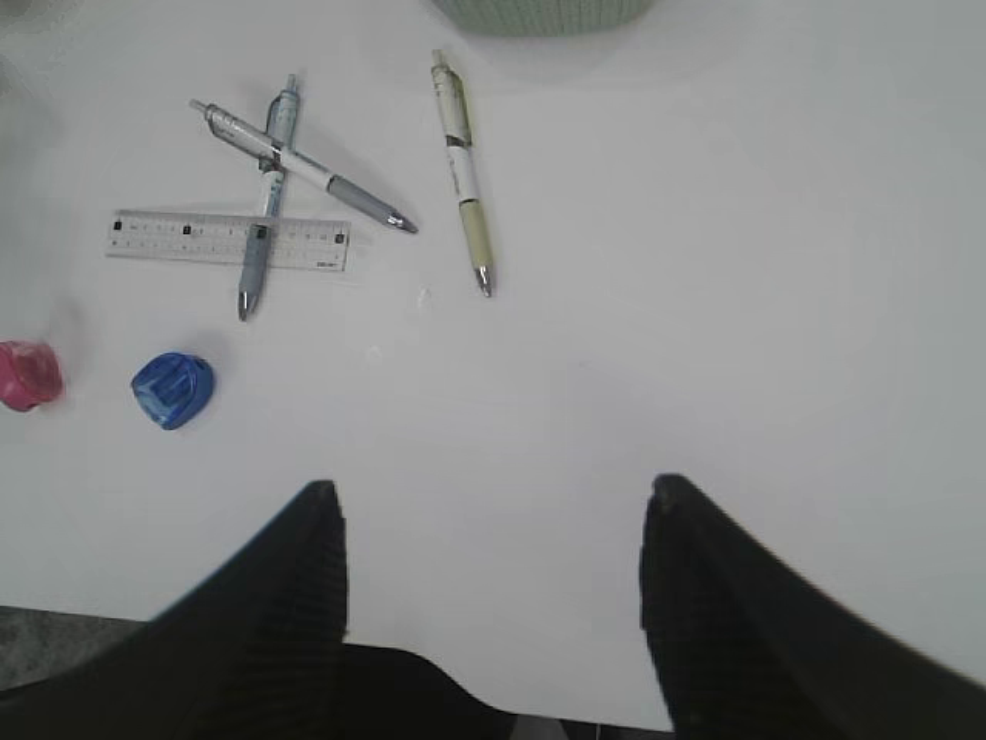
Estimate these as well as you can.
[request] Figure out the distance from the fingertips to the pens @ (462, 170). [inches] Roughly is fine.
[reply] 13 in
